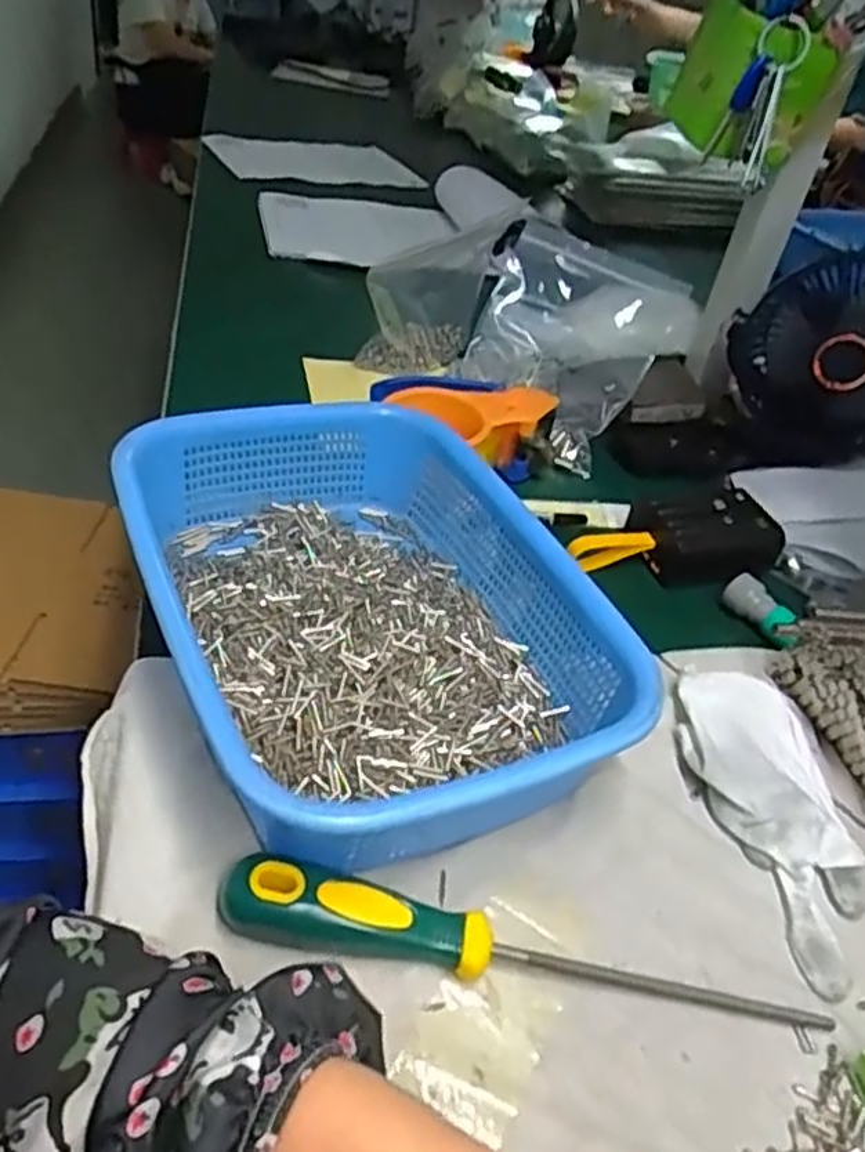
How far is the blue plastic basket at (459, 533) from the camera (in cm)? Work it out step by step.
Endpoints: (241, 408), (432, 854)
Real size ≈ 25.9 cm
Size in the image = √((432 − 241)² + (854 − 408)²) = 485 px
Focal length ≈ 850 px
Depth = focal length × real size / size in the image = 850 × 25.9 / 485 = 45.4 cm
